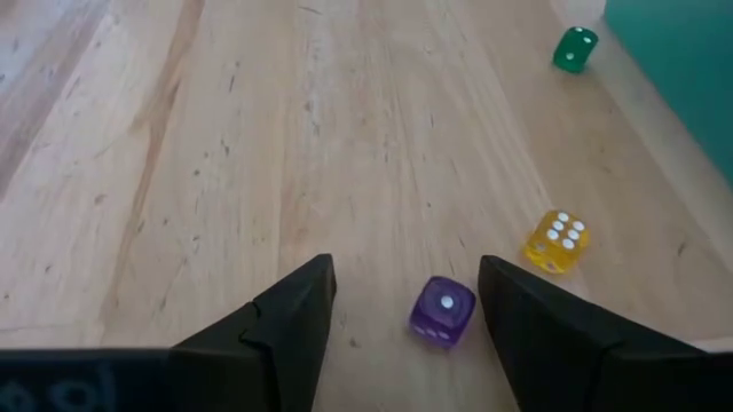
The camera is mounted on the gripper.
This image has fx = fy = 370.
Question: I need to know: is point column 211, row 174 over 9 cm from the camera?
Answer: Yes

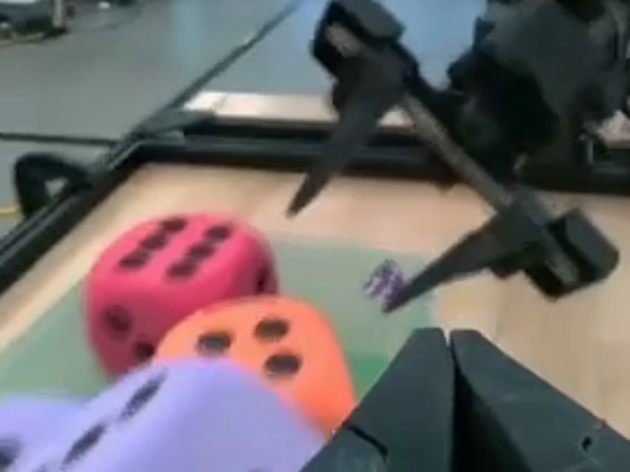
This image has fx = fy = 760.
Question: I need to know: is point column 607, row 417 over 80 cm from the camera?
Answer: No

